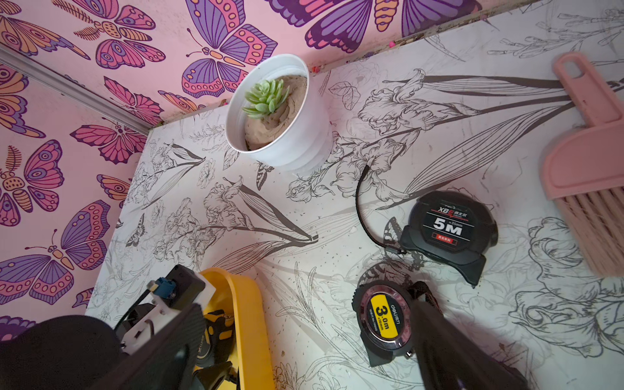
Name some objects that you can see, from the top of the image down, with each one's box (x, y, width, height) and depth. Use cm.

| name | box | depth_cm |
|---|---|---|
| white flower pot | [226, 54, 106, 120] | 26.3 |
| green succulent plant | [242, 80, 48, 39] | 25.6 |
| black tape measure | [356, 165, 142, 123] | 19.5 |
| black tape measure | [352, 280, 87, 87] | 20.9 |

